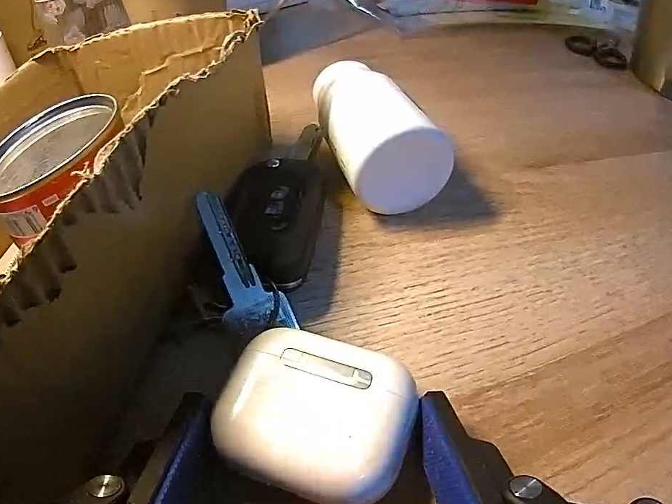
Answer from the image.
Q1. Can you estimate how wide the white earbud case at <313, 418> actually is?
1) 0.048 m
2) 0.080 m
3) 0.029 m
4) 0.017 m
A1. 1

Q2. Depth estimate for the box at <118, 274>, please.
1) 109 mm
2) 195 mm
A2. 1

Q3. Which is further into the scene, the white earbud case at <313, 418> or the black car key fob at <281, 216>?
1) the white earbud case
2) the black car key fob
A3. 2

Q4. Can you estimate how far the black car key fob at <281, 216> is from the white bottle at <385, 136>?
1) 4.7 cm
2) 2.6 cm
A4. 1

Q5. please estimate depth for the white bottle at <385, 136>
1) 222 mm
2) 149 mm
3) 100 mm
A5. 2

